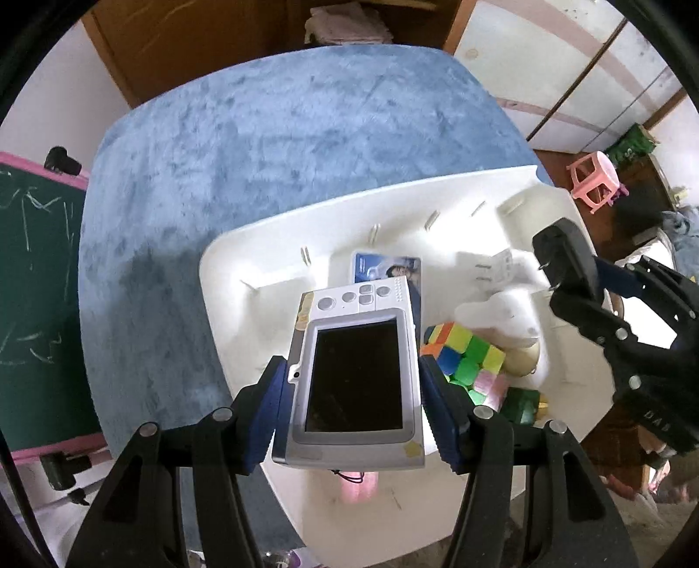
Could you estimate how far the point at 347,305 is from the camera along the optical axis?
0.422ft

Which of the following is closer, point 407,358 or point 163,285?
point 407,358

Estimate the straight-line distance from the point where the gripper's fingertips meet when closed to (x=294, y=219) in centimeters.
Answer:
8.3

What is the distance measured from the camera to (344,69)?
0.28m

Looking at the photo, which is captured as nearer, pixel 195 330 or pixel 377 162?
pixel 195 330

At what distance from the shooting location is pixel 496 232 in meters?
0.25

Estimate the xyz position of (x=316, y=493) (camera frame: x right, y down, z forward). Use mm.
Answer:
(-29, 172, 182)

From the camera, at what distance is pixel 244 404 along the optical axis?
81mm

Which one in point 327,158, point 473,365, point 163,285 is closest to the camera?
point 473,365

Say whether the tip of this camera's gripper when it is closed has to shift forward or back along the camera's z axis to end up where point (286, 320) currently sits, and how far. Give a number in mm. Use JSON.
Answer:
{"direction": "forward", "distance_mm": 83}

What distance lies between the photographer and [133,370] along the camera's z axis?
0.628 ft

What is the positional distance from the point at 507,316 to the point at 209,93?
450mm

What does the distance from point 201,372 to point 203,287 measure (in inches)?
4.15

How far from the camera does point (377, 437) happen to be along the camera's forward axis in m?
0.08

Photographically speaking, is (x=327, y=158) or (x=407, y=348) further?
(x=327, y=158)

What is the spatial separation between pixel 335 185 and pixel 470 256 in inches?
5.75

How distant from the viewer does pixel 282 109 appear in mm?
259

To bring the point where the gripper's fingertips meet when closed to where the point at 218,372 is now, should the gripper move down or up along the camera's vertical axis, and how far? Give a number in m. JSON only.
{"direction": "down", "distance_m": 0.033}

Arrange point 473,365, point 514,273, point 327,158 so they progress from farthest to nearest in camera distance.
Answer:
1. point 327,158
2. point 514,273
3. point 473,365

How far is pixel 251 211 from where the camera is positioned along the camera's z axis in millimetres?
231

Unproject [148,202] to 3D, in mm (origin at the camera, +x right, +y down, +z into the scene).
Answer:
(-224, -100, 224)

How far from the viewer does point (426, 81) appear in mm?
292

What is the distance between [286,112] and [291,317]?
0.777 feet

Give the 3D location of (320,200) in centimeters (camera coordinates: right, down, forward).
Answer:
(-2.8, -8.5, 23.8)

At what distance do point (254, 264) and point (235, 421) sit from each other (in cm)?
12.3

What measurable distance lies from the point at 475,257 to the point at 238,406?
0.24 meters

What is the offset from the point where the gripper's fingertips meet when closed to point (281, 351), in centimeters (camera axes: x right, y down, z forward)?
(-5.6, 1.3, 7.8)
